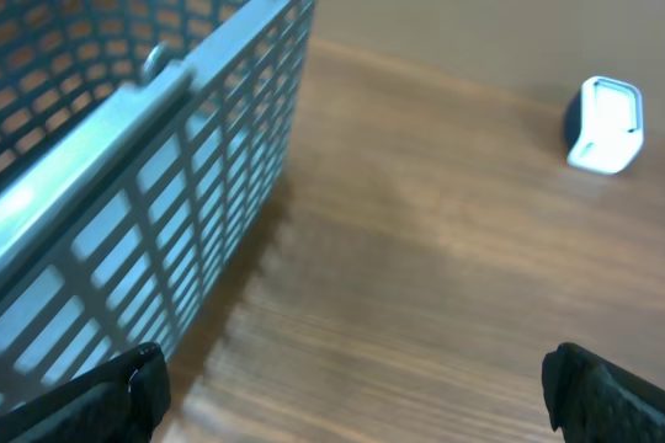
In this image, how far are the gripper's fingertips from the basket seen at (129,133)?
Answer:
roughly 107 mm
